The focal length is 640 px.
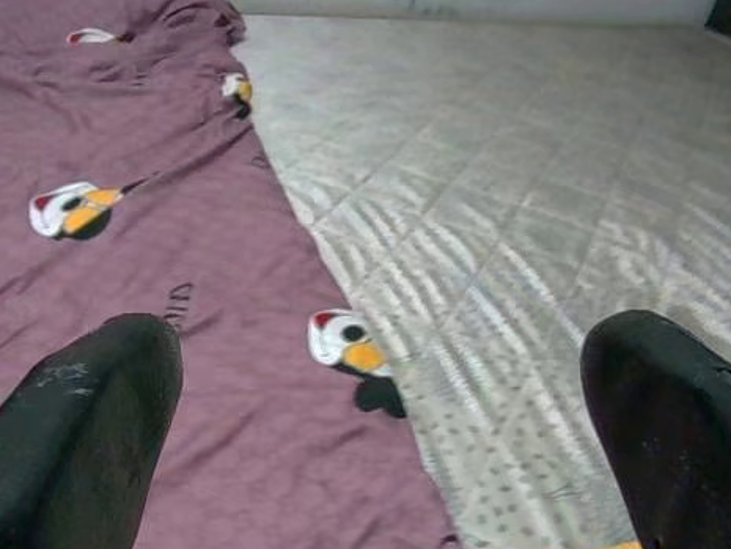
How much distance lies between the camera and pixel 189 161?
727 mm

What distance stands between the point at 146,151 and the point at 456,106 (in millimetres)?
514

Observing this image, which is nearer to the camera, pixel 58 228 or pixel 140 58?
pixel 58 228

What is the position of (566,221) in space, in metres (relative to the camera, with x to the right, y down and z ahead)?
(0.248, -0.066, 0.800)

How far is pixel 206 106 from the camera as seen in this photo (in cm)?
83.5

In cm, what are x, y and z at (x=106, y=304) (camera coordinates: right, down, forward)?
(-22.5, 2.6, 54.2)

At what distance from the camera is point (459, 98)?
1061 millimetres

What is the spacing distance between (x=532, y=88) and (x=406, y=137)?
34.8 cm

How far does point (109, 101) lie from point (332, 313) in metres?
0.447

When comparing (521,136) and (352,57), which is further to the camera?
(352,57)

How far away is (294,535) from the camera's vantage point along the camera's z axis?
396 mm

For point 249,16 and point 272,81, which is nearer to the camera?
point 272,81

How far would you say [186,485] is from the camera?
41.5 cm

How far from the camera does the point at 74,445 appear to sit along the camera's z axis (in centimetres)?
6.3

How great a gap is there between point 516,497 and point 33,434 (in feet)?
1.516

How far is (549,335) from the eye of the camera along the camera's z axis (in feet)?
2.050

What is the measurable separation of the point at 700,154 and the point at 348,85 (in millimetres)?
565

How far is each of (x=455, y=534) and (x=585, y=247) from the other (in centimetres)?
44.3

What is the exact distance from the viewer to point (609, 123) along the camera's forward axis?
3.502 ft

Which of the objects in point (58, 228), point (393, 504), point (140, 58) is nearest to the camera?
point (393, 504)

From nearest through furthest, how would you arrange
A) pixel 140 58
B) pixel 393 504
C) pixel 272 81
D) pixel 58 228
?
pixel 393 504 < pixel 58 228 < pixel 140 58 < pixel 272 81

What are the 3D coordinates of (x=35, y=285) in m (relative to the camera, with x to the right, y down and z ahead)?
(-0.294, 0.010, 0.554)

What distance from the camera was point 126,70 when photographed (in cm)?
85.8
